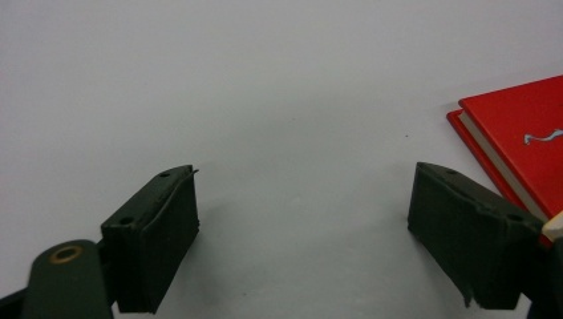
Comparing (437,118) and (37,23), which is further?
(37,23)

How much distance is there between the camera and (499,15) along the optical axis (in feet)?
0.52

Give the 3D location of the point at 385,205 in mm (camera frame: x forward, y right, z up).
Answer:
(105, 38, -17)

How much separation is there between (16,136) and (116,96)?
0.04 metres

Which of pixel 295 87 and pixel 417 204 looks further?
pixel 295 87

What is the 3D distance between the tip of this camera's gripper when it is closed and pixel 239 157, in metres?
0.03

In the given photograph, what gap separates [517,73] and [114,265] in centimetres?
17.6

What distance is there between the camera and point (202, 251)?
10.0 centimetres

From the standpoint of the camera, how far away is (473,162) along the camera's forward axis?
112mm

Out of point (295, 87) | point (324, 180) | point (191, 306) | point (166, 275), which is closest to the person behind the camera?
point (166, 275)

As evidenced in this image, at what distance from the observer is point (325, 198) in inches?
4.23

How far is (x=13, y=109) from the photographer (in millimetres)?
136

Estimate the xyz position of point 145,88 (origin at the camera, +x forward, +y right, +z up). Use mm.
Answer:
(140, -67, 35)

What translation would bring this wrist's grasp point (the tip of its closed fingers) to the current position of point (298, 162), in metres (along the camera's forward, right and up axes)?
(0.002, -0.003, 0.006)

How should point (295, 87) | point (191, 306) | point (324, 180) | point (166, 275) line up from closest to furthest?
point (166, 275), point (191, 306), point (324, 180), point (295, 87)

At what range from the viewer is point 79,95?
0.459ft

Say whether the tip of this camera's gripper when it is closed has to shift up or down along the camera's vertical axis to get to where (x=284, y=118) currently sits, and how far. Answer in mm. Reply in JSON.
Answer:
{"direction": "up", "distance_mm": 25}

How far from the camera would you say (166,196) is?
0.07m

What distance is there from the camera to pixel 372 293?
3.57 inches

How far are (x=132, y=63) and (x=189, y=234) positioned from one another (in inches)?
4.26

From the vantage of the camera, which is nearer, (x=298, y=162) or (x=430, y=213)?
(x=430, y=213)

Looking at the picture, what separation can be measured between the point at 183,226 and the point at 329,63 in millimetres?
106

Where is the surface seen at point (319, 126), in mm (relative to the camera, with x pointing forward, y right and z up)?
(124, 16, 14)

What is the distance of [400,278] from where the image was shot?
92 millimetres

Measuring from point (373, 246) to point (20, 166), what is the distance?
0.477 ft

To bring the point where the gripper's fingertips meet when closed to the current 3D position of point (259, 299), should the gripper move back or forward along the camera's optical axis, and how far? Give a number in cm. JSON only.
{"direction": "back", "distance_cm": 2.2}

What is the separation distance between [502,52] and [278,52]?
11.3 centimetres
